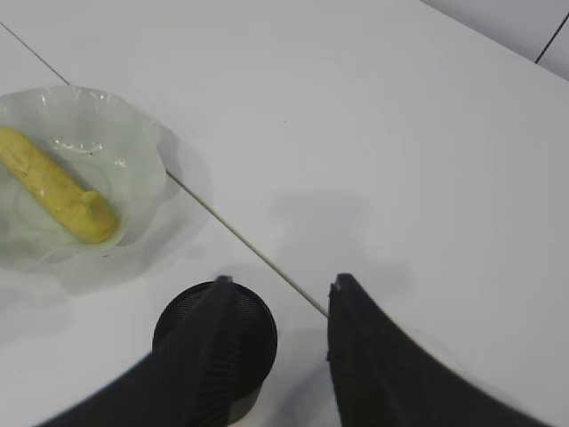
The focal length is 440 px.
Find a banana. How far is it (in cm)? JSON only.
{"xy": [82, 211], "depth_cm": 36.5}
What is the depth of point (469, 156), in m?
0.557
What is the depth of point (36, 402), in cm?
34.1
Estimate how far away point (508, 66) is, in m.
0.690
